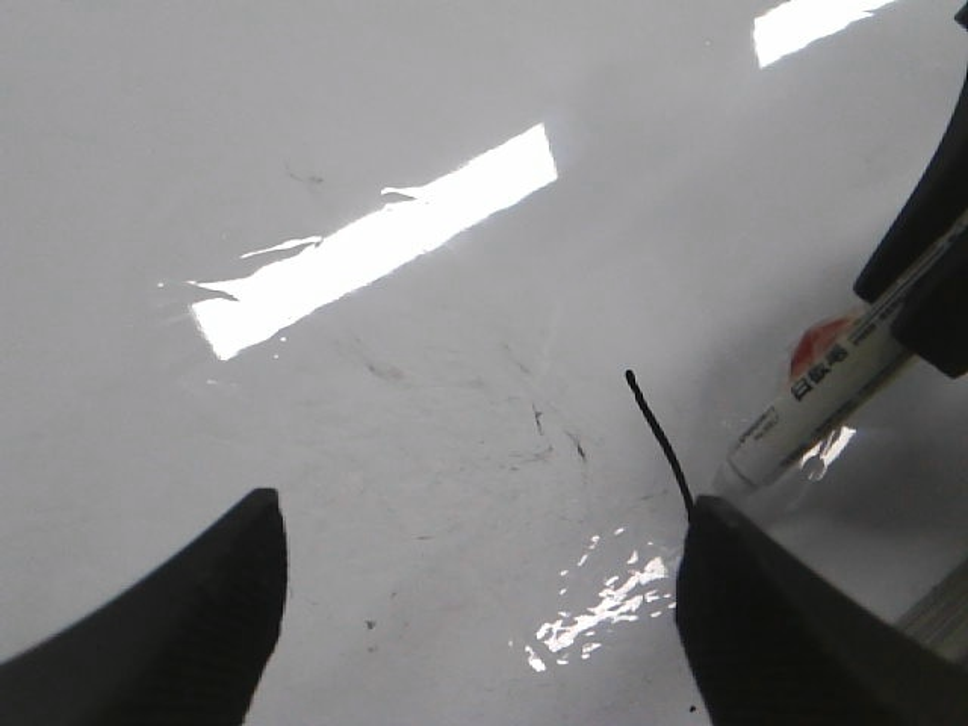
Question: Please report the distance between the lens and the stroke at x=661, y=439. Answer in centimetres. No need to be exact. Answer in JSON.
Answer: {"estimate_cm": 24}

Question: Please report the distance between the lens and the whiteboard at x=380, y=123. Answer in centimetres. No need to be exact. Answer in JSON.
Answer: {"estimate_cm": 26}

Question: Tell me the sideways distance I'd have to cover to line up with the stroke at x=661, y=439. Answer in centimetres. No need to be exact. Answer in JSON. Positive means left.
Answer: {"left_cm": -6}

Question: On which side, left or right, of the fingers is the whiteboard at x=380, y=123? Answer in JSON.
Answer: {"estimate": "left"}

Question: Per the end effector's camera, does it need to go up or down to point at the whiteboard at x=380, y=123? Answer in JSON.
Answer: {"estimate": "up"}

